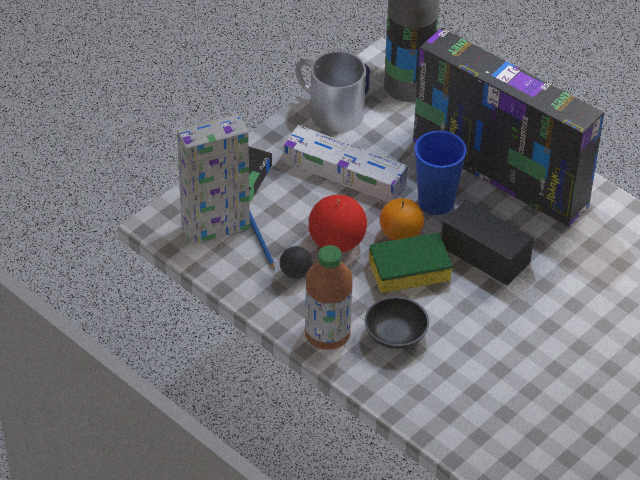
How far is the bottle at (328, 300) to the sponge at (410, 262) in m?
=> approximately 0.2 metres
How far apart, point to point, are the surface at (385, 238) and the pencil at (261, 241) in m?
=> approximately 0.2 metres
Looking at this photo, what's the depth of the pencil at (261, 241) in m?
=> approximately 3.0 metres
please estimate depth for the cup at (438, 170)
Answer in m.
=> approximately 2.9 metres
